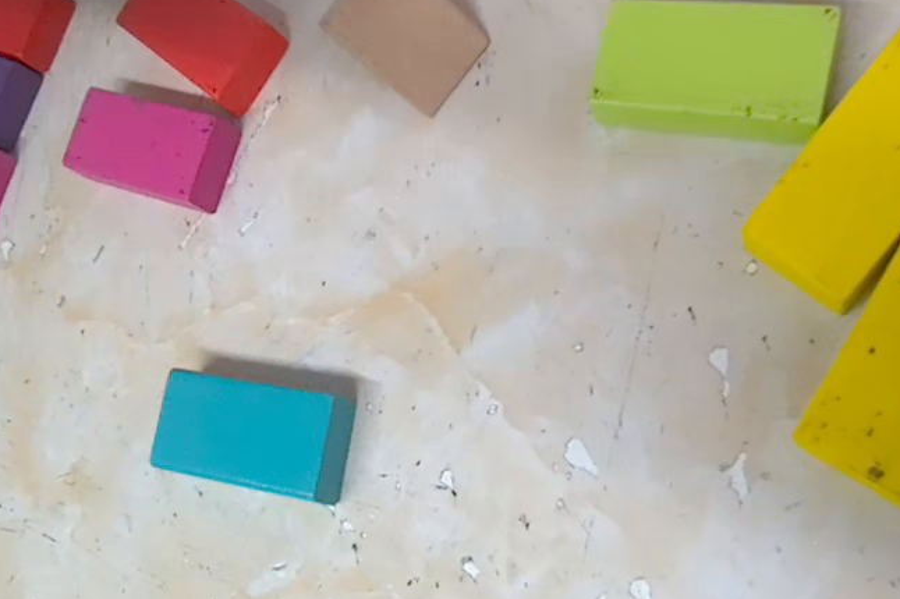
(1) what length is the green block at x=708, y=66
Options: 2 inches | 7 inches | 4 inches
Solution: 2 inches
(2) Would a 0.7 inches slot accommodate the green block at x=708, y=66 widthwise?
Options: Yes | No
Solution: No
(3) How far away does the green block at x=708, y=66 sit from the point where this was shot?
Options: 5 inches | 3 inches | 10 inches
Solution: 10 inches
